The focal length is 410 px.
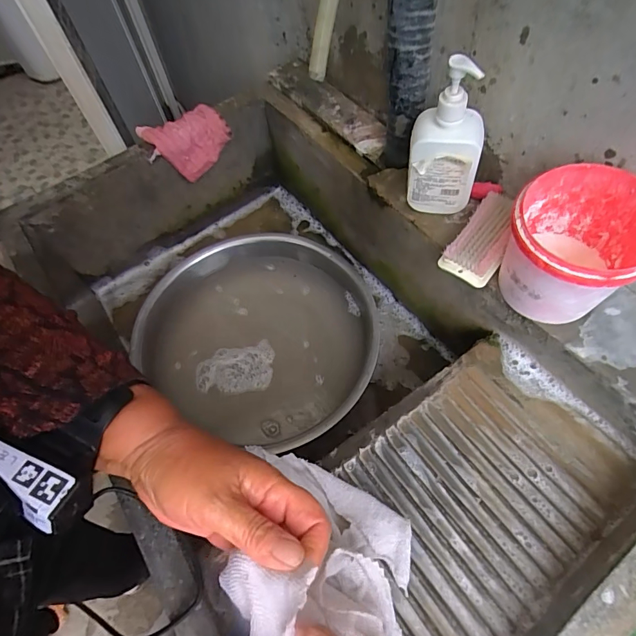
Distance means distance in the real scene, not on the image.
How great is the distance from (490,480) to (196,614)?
321 millimetres

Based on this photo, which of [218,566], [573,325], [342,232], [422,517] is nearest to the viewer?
[218,566]

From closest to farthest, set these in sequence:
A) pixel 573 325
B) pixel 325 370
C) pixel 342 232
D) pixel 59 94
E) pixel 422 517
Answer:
pixel 422 517, pixel 573 325, pixel 325 370, pixel 342 232, pixel 59 94

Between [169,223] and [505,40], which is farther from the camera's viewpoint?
[169,223]

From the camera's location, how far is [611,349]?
45.4 cm

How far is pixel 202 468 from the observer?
24.8 cm

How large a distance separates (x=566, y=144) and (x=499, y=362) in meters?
0.26

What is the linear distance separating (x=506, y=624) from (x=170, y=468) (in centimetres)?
34.8

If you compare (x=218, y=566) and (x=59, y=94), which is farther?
(x=59, y=94)

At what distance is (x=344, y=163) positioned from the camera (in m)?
0.64

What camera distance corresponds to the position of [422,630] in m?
0.37

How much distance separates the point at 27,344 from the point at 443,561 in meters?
0.41

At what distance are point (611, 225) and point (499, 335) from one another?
17.9 cm

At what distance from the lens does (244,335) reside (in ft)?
2.20

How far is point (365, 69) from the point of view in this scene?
63.4 cm

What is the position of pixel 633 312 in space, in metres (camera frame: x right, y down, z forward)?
(0.359, -0.006, 0.469)

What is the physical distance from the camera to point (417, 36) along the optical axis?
1.567 ft

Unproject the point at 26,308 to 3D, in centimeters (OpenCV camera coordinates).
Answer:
(-19.6, -0.6, 27.7)

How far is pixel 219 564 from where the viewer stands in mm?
387

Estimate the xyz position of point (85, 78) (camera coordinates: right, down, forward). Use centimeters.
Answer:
(-38.5, -39.6, 68.2)

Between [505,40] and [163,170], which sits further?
[163,170]

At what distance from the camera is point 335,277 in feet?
2.35

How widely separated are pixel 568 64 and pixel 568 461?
0.41 m
